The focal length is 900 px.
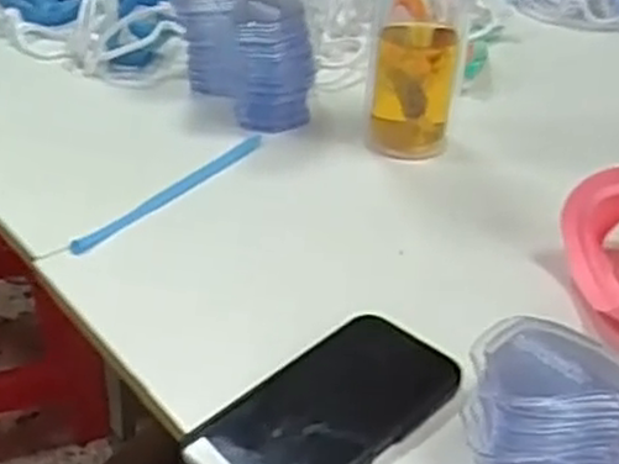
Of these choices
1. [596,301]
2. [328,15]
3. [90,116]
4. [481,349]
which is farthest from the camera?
[328,15]

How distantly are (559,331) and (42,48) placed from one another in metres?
0.665

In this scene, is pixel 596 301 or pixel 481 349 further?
pixel 596 301

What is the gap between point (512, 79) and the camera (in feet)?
3.008

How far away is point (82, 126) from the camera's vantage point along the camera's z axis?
831 millimetres

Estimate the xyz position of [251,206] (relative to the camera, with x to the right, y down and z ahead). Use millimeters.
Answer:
(-45, -19, 692)

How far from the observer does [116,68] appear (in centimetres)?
91.0

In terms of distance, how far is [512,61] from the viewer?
952 millimetres

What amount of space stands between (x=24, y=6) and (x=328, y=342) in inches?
25.69

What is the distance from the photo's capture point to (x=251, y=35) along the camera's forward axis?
2.484ft

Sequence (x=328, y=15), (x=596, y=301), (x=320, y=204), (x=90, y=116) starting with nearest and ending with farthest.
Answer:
(x=596, y=301) → (x=320, y=204) → (x=90, y=116) → (x=328, y=15)

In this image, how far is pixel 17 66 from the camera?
922 mm

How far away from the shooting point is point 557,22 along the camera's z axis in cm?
102.8

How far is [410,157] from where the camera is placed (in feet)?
2.565

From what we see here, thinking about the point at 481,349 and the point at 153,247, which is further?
the point at 153,247

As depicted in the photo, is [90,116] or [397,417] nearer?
[397,417]

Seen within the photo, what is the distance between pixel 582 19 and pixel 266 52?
44.8 centimetres

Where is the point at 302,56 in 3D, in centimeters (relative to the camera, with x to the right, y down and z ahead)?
(-0.7, -15.0, 77.8)

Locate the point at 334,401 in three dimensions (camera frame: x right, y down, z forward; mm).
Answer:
(14, 98, 522)

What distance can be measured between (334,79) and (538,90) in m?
0.193

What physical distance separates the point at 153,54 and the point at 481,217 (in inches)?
15.97

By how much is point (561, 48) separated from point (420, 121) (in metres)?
0.269

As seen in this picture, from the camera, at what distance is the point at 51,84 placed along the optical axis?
2.916 feet
